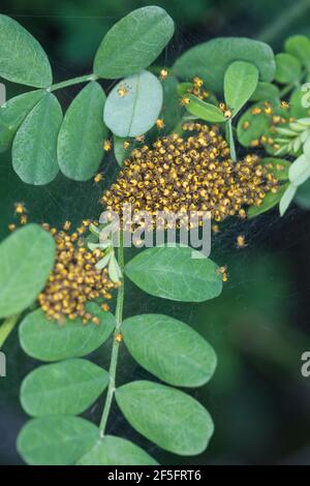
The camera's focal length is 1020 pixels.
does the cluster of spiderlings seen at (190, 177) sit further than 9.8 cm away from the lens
Yes.
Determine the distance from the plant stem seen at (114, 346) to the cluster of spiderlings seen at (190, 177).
Roughly 4.5 cm.
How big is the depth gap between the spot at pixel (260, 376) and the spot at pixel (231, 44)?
Looks like 6.9 cm.
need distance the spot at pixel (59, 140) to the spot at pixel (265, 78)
5.7 cm
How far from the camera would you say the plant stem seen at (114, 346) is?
I'd say 24.5 cm.
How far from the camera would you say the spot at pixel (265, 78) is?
I'd say 26.2 cm.
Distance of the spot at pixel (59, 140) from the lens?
The depth is 24.6 cm.
